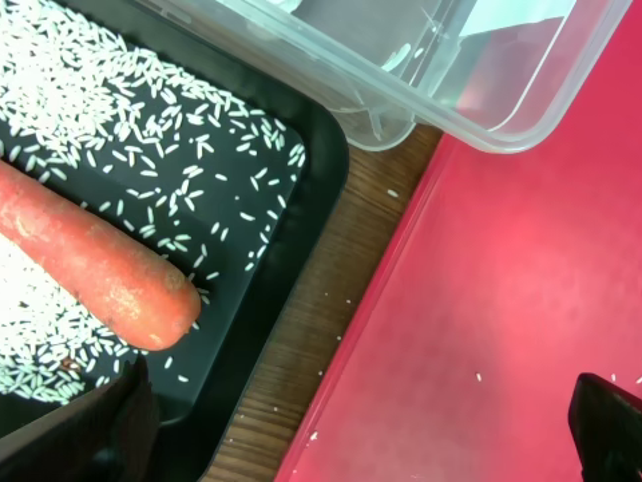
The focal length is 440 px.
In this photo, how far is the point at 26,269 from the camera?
19.7cm

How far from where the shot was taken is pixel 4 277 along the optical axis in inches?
7.70

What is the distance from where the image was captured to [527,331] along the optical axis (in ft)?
0.87

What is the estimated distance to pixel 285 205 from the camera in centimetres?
21.3

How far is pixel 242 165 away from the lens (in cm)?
20.4

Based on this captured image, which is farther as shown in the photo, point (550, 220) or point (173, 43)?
point (550, 220)

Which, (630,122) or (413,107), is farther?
(630,122)

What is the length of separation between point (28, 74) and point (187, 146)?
62 millimetres

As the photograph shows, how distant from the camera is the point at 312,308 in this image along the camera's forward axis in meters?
0.23

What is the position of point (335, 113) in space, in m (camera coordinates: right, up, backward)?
(0.007, 0.060, -0.205)

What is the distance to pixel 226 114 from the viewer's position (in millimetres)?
197

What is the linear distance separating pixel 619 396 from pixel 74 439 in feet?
0.31

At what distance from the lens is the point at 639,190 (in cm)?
25.7

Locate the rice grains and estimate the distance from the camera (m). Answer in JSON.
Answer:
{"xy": [155, 118], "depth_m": 0.192}

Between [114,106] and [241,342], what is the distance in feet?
0.39

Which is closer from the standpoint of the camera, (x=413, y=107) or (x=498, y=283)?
(x=413, y=107)

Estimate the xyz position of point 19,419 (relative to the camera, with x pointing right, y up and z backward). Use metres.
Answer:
(-0.138, -0.082, -0.212)

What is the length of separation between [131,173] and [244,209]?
5.0 cm
